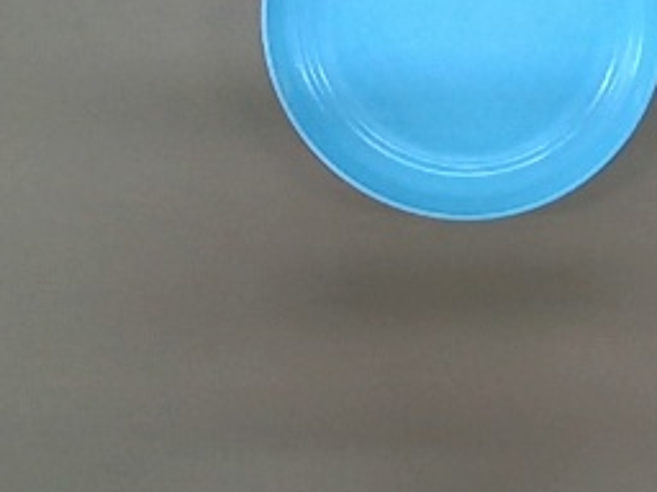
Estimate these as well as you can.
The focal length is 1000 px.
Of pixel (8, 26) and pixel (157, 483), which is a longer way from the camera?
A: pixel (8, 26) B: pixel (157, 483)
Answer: B: pixel (157, 483)
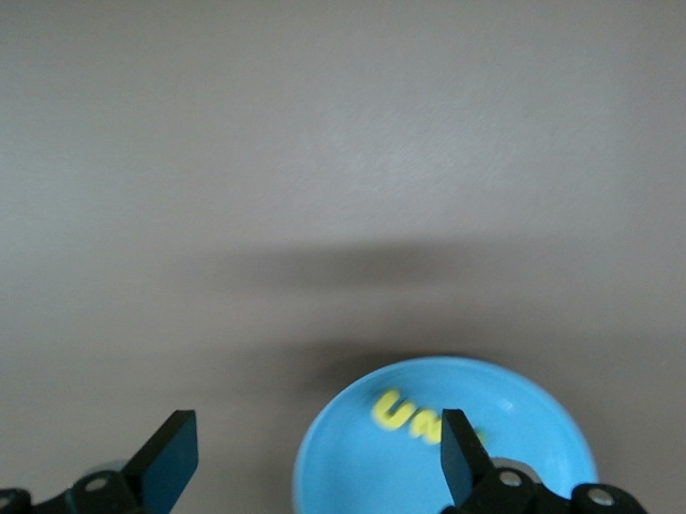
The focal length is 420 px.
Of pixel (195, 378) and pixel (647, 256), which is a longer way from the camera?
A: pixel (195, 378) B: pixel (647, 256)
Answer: A: pixel (195, 378)
